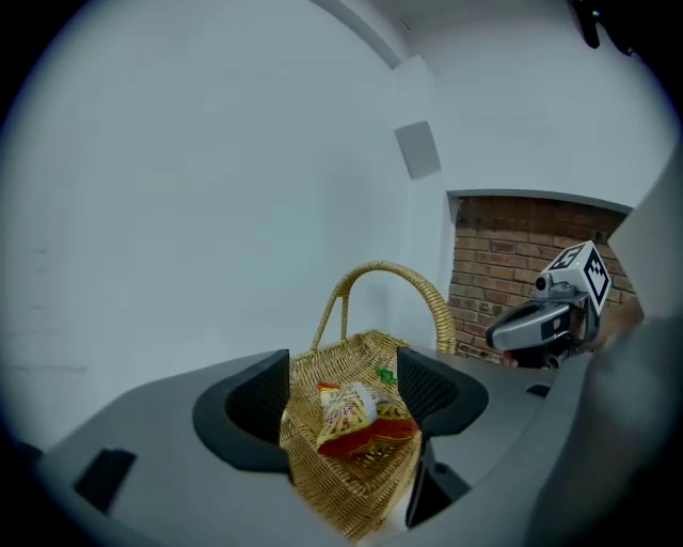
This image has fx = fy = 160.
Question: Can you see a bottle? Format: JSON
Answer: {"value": false}

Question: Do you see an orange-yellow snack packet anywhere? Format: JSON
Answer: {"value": true}

